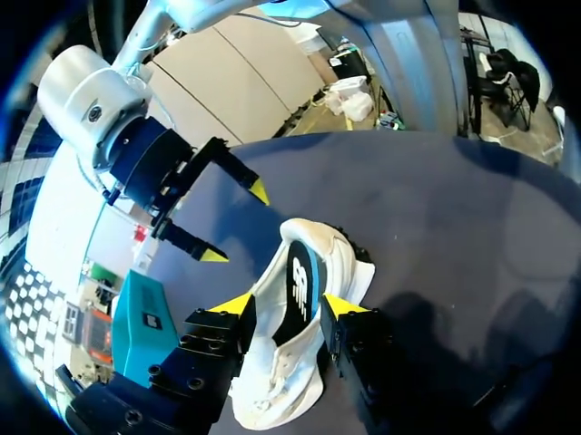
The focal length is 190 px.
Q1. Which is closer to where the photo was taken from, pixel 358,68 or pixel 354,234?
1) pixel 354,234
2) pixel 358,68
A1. 1)

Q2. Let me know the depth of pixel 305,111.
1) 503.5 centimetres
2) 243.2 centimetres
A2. 2)

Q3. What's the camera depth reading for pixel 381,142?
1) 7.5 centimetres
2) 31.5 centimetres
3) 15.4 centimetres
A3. 2)

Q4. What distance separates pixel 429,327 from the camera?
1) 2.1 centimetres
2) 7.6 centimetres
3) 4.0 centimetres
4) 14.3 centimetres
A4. 4)

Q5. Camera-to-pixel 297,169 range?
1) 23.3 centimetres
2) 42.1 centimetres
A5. 2)

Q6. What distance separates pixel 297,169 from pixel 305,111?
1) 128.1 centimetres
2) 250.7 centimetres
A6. 2)

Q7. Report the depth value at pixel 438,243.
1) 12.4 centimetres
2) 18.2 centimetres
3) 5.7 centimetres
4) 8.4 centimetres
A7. 2)

